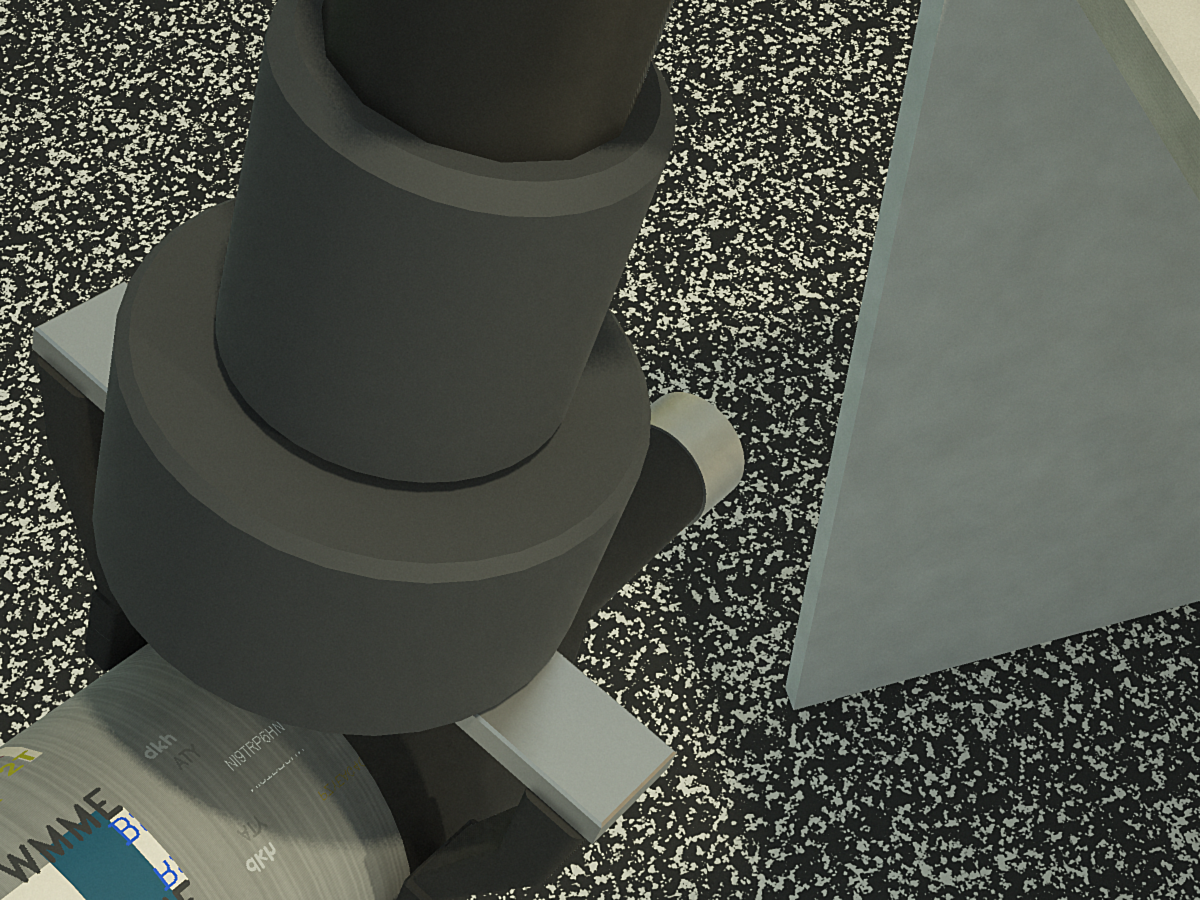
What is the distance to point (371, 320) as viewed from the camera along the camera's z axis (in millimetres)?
230

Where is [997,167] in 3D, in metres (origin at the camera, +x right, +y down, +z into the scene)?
(0.202, -0.143, 0.918)

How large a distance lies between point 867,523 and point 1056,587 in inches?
9.96

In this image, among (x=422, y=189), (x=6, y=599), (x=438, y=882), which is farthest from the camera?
(x=6, y=599)

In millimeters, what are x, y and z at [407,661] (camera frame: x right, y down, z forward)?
(-28, 31, 261)

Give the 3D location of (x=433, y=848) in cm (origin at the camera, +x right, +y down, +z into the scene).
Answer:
(-3.2, 7.6, 34.6)

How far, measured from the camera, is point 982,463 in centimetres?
118.0

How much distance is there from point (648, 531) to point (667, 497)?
0.035ft

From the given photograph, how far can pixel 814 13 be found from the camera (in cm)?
185.8

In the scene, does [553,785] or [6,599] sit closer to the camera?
[553,785]

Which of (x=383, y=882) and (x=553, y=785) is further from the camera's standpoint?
(x=383, y=882)

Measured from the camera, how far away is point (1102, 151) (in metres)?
0.932

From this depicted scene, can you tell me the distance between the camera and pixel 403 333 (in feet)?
0.757

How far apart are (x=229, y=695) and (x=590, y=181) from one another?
10.1 centimetres

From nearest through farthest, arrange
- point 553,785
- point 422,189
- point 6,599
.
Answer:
point 422,189 < point 553,785 < point 6,599

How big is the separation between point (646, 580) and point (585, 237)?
1.282 meters

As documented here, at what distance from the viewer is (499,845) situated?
30.3 centimetres

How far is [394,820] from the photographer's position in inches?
13.23

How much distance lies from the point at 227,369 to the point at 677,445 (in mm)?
197

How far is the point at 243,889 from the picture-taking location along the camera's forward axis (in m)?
0.312

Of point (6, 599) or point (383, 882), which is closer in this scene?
point (383, 882)

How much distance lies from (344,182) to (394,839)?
0.520 feet

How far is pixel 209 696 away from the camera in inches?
12.97
